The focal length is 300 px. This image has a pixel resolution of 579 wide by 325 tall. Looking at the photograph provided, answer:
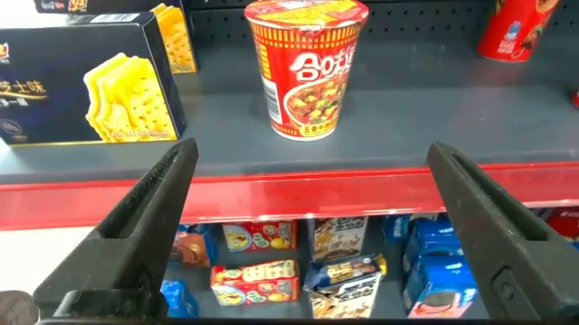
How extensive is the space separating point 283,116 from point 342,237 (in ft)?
1.31

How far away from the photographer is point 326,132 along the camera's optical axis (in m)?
0.28

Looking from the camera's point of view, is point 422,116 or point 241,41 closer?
point 422,116

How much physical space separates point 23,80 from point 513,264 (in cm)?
32.9

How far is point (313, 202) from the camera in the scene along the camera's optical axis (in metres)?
0.25

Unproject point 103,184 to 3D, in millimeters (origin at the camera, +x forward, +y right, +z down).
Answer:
(246, -156, 15)

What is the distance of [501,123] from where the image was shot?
289 millimetres

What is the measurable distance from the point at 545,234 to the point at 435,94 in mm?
291

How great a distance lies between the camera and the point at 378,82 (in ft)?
1.17

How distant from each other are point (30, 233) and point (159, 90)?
0.566 ft

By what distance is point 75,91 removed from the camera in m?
0.24

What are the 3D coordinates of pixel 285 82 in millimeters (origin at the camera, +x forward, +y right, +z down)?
(234, -3, -66)

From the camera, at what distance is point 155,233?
8.7cm

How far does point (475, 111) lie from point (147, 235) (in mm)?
334

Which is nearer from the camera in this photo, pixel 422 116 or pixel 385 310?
pixel 422 116

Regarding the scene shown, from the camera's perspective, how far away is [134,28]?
0.21 meters

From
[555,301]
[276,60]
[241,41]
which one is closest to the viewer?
[555,301]

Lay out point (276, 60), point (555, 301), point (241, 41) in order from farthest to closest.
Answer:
point (241, 41) → point (276, 60) → point (555, 301)

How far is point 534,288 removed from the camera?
0.227ft

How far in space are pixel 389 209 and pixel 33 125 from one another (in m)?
0.33

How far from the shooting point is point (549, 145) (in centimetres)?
25.9

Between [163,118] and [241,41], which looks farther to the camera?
[241,41]

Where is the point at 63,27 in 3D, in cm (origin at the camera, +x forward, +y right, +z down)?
(21.1, -16.3, -10.0)
